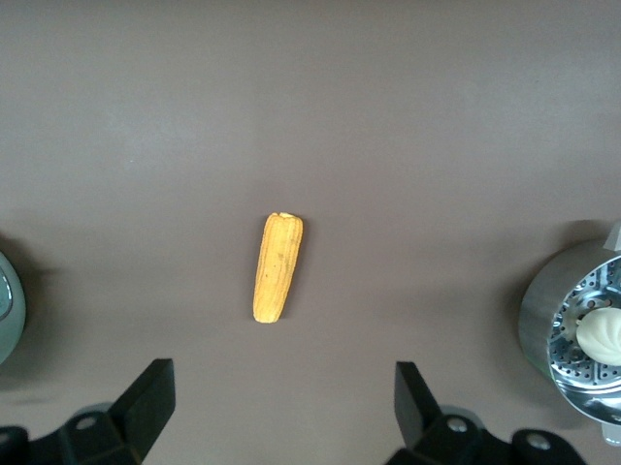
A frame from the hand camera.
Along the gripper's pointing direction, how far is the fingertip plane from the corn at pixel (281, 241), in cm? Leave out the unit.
33.5
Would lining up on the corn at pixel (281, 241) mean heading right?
No
